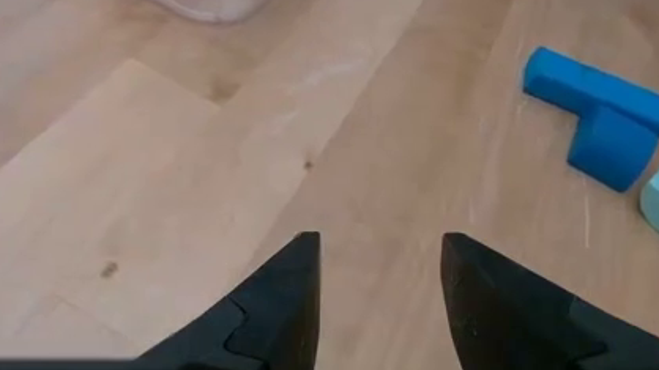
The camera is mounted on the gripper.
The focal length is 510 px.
**Distance of the spot at [126, 101] from the lens? Roughly is fine.**
About 8 in

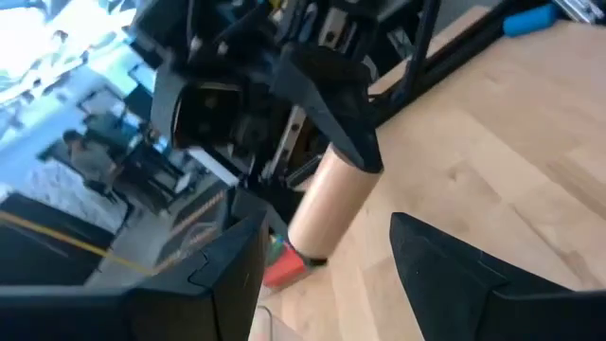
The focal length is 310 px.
**Distance of the spot at [213, 97] from the lens? Roughly is fine.**
About 8 in

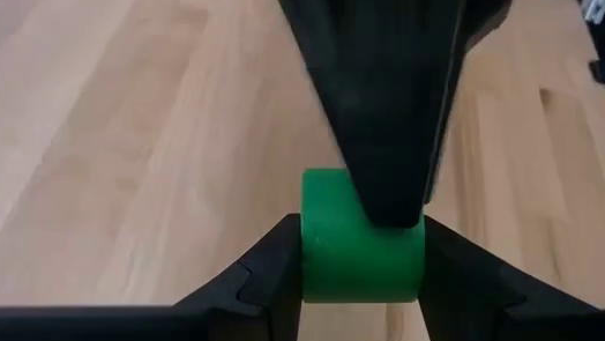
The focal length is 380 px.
**Distance of the spot at [351, 2] from the lens? Roughly is fine.**
About 3 in

